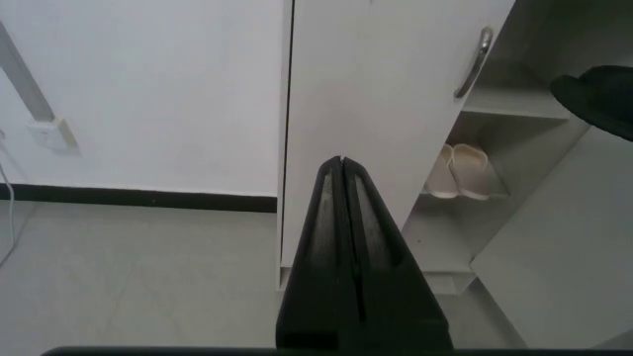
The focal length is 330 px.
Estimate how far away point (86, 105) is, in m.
0.729
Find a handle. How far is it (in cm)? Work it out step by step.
Location: (487, 31)
Opposite edges: (459, 98), (491, 28)
Apparent size = √((491 − 459)² + (98 − 28)²) = 77 px
Real size ≈ 8.7 cm
Distance from the camera = focal length × real size / apparent size = 330 × 8.7 / 77 = 37.3 cm
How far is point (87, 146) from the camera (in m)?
0.811
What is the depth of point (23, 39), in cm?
62.4
